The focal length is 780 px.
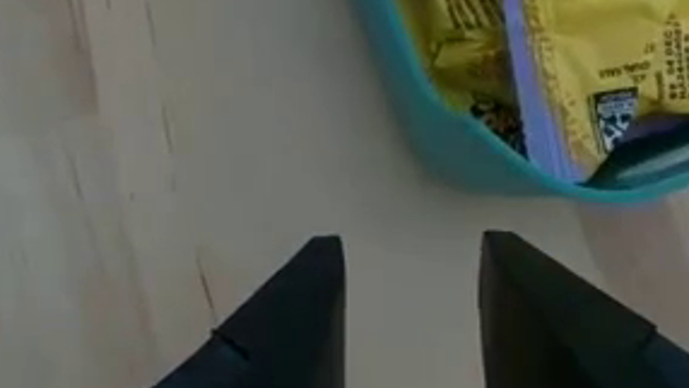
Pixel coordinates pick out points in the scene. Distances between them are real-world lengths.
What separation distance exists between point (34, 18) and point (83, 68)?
17 mm

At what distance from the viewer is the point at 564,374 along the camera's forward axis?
0.073 m

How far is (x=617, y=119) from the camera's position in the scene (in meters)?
0.161

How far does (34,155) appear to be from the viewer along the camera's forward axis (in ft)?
0.585

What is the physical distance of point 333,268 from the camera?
0.093 metres

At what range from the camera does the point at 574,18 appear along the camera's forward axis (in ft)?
0.520

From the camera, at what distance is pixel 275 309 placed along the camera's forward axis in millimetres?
81

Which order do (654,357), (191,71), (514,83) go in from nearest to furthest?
(654,357)
(514,83)
(191,71)

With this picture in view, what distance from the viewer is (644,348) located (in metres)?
0.072

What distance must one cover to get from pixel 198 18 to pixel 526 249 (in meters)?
0.121

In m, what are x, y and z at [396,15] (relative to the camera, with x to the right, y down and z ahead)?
(0.011, -0.038, 0.163)

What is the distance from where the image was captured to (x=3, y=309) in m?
0.172

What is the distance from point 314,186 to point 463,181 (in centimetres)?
3.6

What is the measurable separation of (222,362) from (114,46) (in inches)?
5.29

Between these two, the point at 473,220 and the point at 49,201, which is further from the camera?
the point at 473,220

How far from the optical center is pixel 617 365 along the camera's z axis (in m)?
0.069

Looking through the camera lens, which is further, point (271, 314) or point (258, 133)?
point (258, 133)

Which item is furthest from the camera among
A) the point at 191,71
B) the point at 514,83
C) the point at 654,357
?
the point at 191,71

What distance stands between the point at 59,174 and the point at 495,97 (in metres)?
0.101

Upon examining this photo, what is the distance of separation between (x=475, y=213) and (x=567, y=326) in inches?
4.96

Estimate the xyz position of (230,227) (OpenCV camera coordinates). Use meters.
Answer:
(-0.027, 0.008, 0.186)

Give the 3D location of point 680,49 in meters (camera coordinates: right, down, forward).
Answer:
(0.074, -0.032, 0.172)

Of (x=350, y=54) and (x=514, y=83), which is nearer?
(x=514, y=83)
